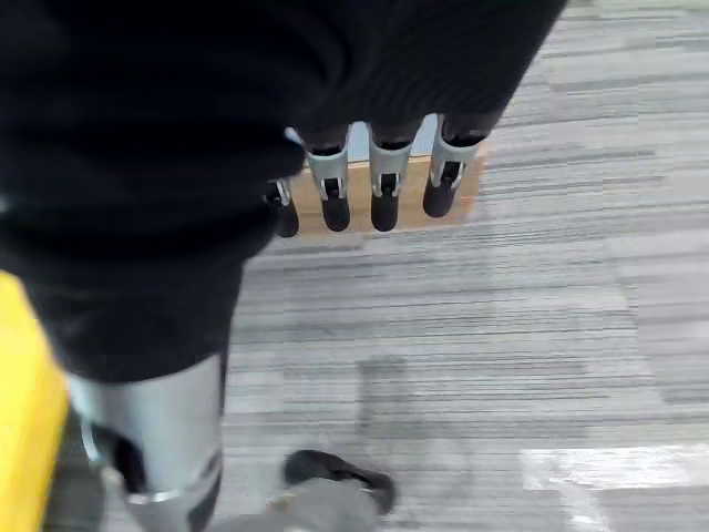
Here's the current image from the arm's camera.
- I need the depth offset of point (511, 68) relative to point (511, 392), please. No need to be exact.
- about -42 centimetres
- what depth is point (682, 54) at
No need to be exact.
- about 65 centimetres
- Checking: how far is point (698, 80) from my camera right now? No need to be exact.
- about 62 centimetres
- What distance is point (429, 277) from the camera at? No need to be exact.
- about 59 centimetres
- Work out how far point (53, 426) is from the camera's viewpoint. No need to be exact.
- about 48 centimetres
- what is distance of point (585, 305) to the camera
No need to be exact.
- about 52 centimetres
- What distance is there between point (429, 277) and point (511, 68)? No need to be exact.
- about 54 centimetres
